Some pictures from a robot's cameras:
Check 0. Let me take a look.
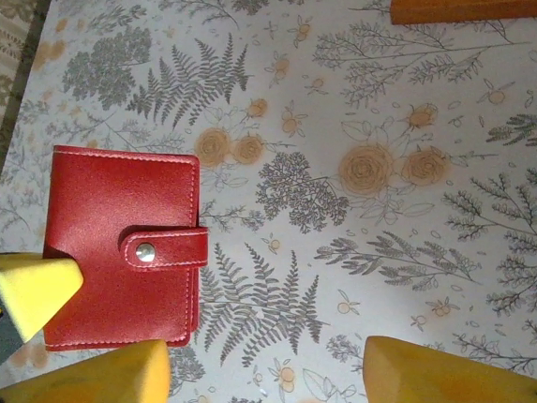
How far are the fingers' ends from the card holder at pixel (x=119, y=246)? Distance is 12.4 cm.
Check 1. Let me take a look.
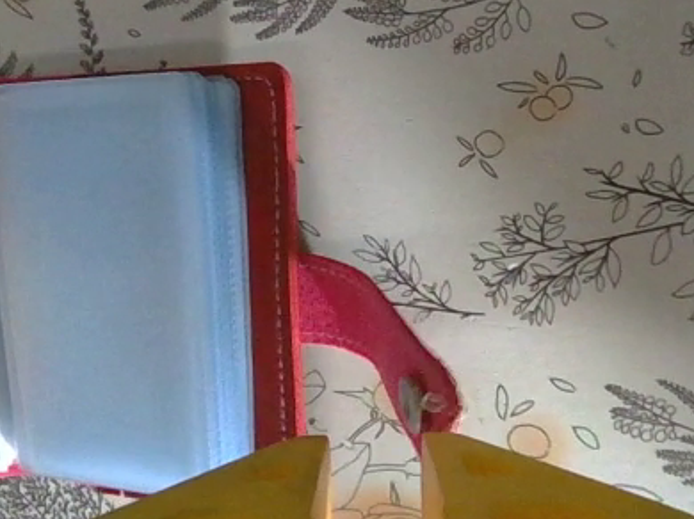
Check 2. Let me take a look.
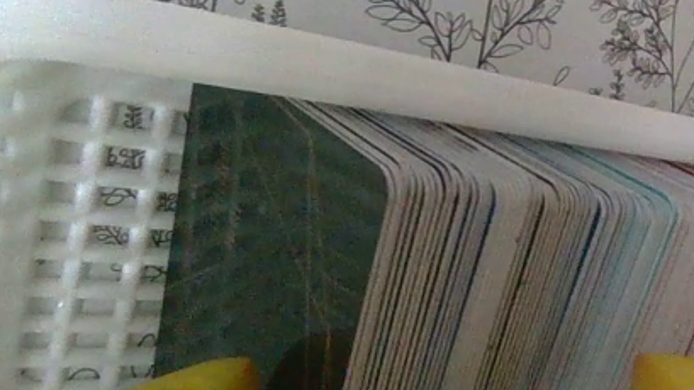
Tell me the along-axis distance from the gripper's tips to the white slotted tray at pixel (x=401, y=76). Around 1.0 cm to go.
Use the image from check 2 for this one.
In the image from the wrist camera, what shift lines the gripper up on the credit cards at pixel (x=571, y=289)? Just 1.7 cm to the right and 1.4 cm up.
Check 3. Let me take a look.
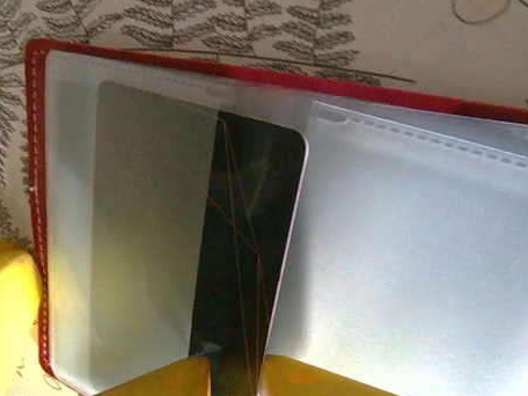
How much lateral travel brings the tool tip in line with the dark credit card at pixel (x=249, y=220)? Around 0.3 cm to the right.
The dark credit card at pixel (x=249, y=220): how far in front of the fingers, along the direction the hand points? The dark credit card at pixel (x=249, y=220): 0.9 cm.
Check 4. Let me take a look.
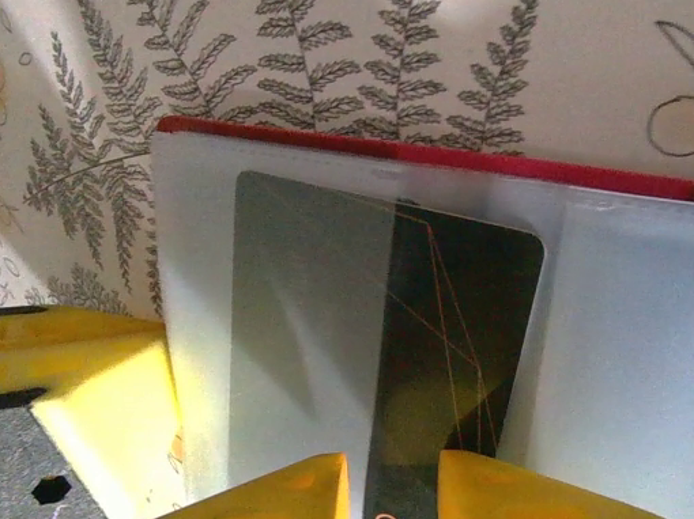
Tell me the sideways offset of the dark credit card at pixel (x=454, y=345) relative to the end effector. Roughly 1.0 cm to the right.
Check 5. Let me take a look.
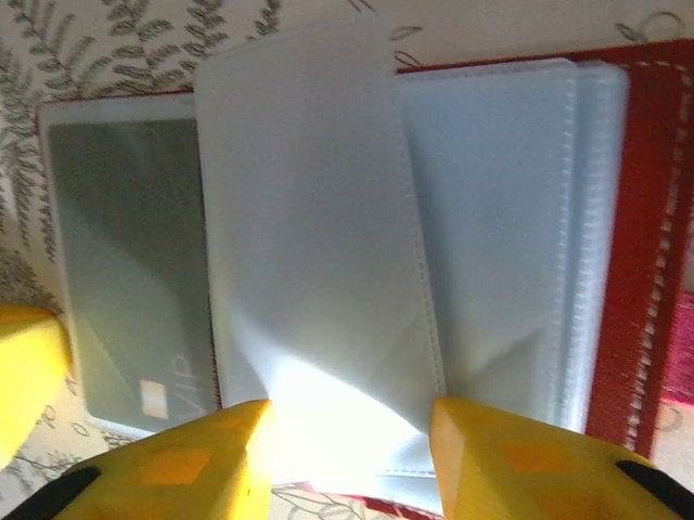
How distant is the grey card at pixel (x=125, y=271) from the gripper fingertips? Estimated at 7.2 cm.
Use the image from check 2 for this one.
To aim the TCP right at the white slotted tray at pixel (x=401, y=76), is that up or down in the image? Direction: up.
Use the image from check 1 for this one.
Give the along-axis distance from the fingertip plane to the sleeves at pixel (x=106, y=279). Approximately 6.5 cm.
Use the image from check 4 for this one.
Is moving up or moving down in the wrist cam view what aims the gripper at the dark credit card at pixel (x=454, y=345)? Up in the wrist-cam view.
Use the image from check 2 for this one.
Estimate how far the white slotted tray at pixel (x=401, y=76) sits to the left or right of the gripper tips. Roughly 0.6 cm to the left.
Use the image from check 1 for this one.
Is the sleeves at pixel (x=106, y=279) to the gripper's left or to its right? Left, I think.
